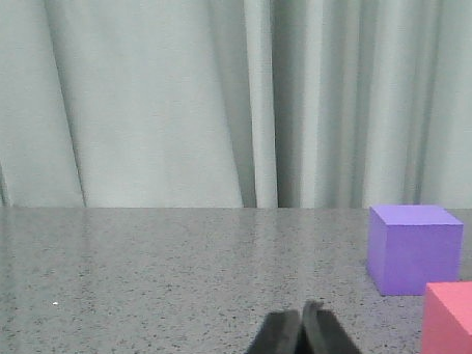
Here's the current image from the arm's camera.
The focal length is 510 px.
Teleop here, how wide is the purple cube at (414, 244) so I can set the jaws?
The purple cube at (414, 244): about 7.6 centimetres.
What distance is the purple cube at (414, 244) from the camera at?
I'd estimate 39.6 centimetres.
